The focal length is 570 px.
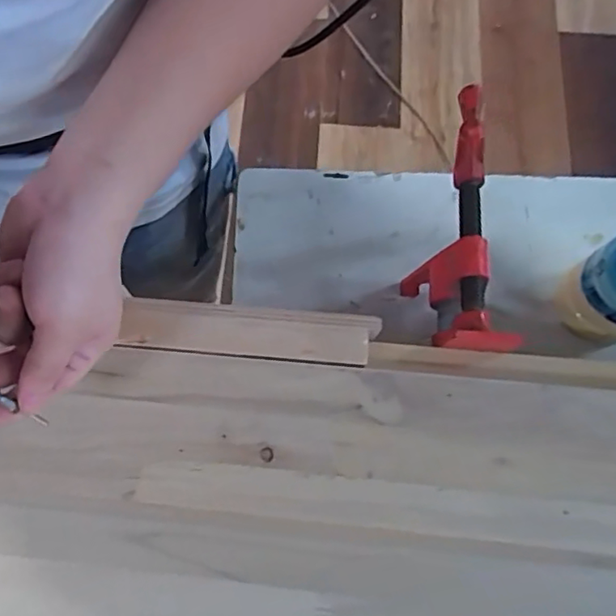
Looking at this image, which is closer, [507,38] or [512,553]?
[512,553]

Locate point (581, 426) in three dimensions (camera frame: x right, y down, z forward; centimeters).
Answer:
(15.7, 7.3, 37.9)

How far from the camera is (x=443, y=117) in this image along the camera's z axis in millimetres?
1487

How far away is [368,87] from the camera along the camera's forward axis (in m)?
1.50

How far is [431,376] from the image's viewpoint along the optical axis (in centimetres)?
38.7

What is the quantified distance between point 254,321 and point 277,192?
19.5 cm

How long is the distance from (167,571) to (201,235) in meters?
0.32

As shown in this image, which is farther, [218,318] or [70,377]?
[218,318]

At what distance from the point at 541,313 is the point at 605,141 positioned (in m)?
1.17

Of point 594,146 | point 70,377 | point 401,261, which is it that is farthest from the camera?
point 594,146

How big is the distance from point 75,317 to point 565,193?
1.519ft

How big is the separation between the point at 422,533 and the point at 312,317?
0.481 feet

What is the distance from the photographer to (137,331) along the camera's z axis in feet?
1.19

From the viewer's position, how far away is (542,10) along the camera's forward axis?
1.65 meters

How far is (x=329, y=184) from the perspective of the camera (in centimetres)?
54.4

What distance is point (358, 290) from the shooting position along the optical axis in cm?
50.7

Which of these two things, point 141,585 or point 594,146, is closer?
point 141,585

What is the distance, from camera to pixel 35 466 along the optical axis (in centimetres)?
34.3

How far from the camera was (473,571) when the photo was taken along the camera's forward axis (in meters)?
0.35

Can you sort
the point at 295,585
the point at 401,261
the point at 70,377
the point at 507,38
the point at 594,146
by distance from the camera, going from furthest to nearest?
the point at 507,38, the point at 594,146, the point at 401,261, the point at 295,585, the point at 70,377

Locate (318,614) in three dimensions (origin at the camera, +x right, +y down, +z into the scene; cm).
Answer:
(0.2, 18.4, 34.3)

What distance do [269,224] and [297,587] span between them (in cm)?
30.4

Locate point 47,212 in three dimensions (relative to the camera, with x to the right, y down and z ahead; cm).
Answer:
(-13.3, -4.8, 26.8)
